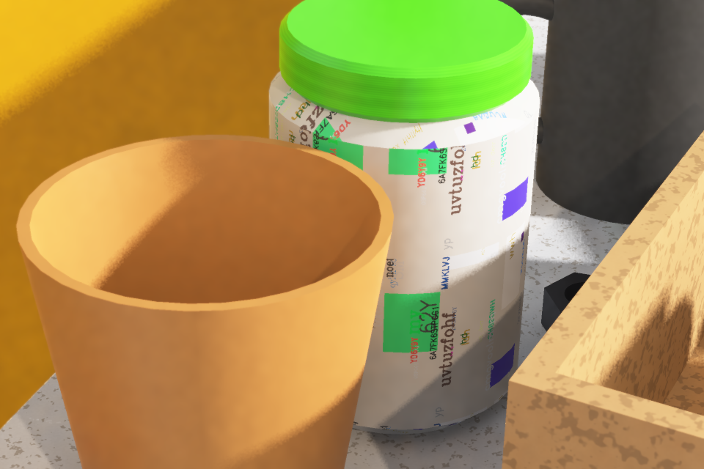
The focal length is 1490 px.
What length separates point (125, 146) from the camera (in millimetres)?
380

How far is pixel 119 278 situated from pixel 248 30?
102.6 cm

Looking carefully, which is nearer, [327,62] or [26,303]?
[327,62]

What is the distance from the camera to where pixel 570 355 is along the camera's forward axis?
32.8cm

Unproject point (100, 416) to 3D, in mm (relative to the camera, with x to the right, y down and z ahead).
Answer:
(-57, 42, 339)

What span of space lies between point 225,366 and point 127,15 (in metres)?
0.871

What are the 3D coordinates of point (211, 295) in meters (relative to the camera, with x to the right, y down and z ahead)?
(-0.038, 0.016, 0.400)

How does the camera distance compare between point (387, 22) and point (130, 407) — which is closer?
point (130, 407)

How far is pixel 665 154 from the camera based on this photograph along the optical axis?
525mm

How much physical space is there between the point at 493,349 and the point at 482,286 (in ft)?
0.077

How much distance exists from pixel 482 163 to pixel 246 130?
3.471ft

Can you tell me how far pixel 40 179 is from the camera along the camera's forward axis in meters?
1.073

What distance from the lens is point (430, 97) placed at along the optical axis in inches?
14.63

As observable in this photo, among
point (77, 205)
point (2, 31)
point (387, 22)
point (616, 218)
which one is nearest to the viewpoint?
point (77, 205)

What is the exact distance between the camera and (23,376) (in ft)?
3.609

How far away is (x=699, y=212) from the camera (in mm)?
416

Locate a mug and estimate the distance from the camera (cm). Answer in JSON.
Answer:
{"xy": [617, 100], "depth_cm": 51.8}

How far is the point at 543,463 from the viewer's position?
1.056 ft
